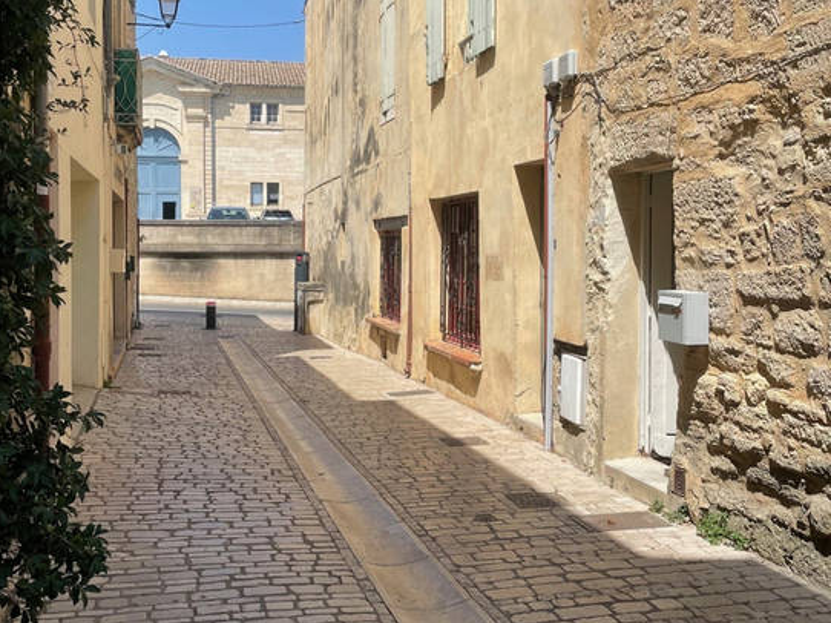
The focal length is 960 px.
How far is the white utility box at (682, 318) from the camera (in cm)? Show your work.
Edge pixels: (682, 290), (682, 347)
True span ≈ 30.9 cm
Span in the image = 347 - 290 = 57 px
Distance = focal length · true span / span in the image = 960 · 30.9 / 57 = 520.4 cm
